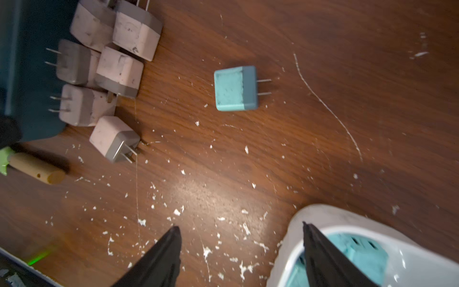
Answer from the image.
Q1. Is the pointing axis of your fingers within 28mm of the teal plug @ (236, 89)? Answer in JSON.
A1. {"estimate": false}

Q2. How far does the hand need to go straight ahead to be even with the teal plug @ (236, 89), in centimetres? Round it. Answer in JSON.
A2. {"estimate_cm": 11}

